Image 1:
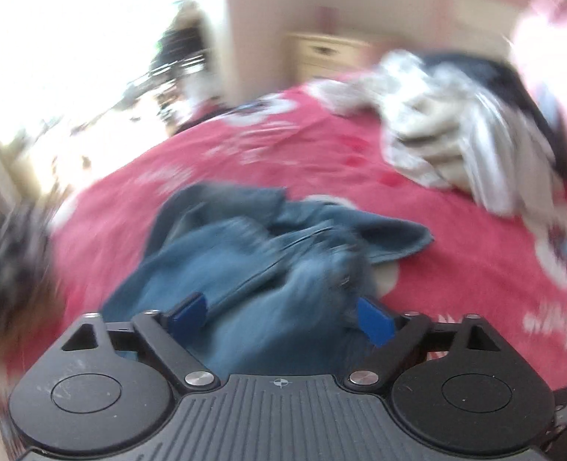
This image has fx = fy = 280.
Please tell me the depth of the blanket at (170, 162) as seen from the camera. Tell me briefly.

0.514 meters from the camera.

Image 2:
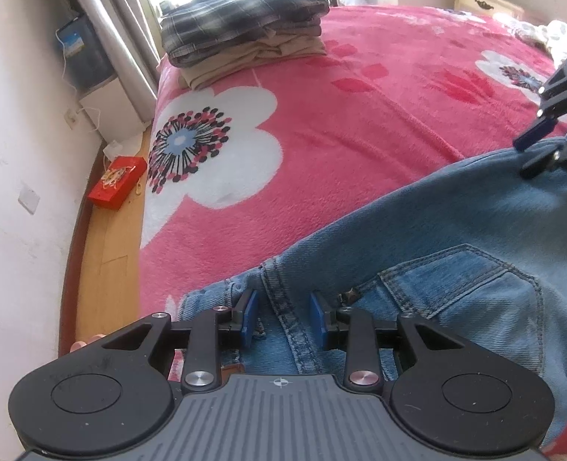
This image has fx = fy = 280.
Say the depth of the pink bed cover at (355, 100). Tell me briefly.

0.288 meters.

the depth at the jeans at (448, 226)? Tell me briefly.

Somewhere near 0.151 meters.

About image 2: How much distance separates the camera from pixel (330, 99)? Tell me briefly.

0.295 meters, roughly.

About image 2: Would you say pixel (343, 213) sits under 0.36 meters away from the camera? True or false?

true

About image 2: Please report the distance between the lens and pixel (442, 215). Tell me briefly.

Around 0.151 meters.

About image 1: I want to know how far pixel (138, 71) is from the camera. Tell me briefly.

1.640 meters from the camera.

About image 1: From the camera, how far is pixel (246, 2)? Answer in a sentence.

The camera is 1.141 meters from pixel (246, 2).

